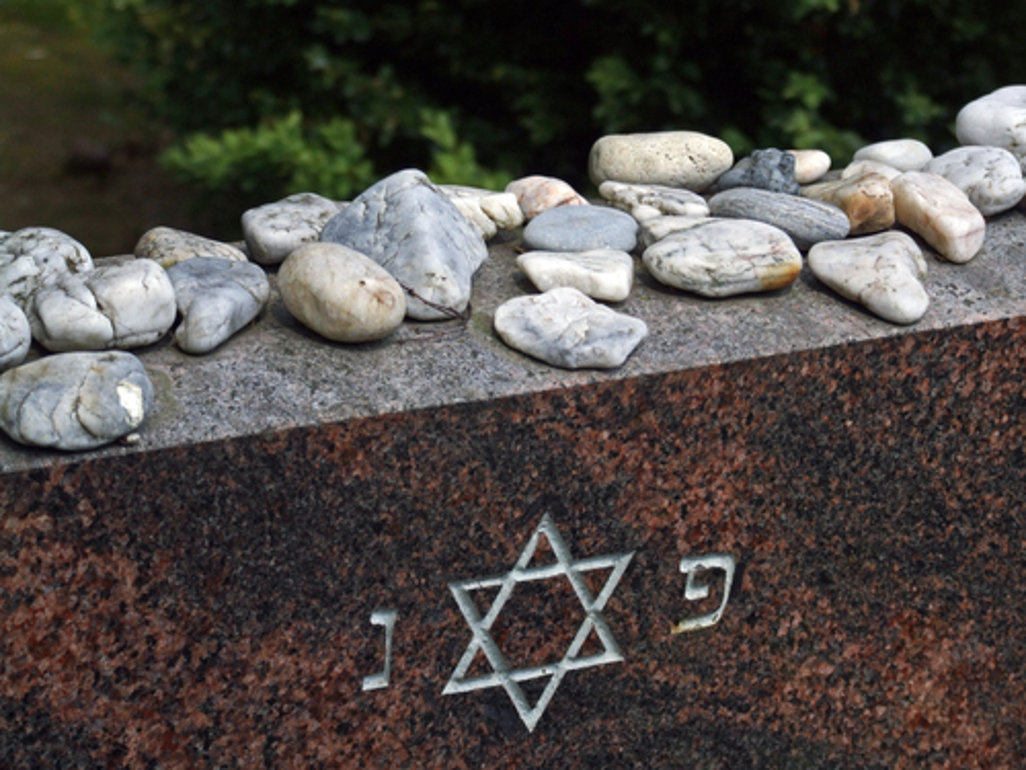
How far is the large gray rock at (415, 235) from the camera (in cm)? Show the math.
Edge pixels: (349, 203), (468, 306)
Actual size: about 25.7 cm
Apparent size = sqrt((468 - 349)^2 + (306 - 203)^2) = 157 px
Focal length: about 1180 px
Depth = focal length * actual size / apparent size = 1180 * 25.7 / 157 = 193.2 cm
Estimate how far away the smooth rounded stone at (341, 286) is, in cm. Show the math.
Edge pixels: (279, 293), (405, 293)
Actual size: about 18.6 cm
Apparent size = 405 - 279 = 126 px
Depth = focal length * actual size / apparent size = 1180 * 18.6 / 126 = 174.2 cm
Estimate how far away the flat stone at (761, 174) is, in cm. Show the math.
Edge pixels: (712, 187), (799, 190)
Actual size: about 16.6 cm
Apparent size = sqrt((799 - 712)^2 + (190 - 187)^2) = 87 px
Depth = focal length * actual size / apparent size = 1180 * 16.6 / 87 = 225.1 cm
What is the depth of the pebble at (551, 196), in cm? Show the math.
Edge pixels: (504, 190), (588, 203)
Actual size: about 16.0 cm
Apparent size = sqrt((588 - 504)^2 + (203 - 190)^2) = 85 px
Depth = focal length * actual size / apparent size = 1180 * 16.0 / 85 = 222.1 cm
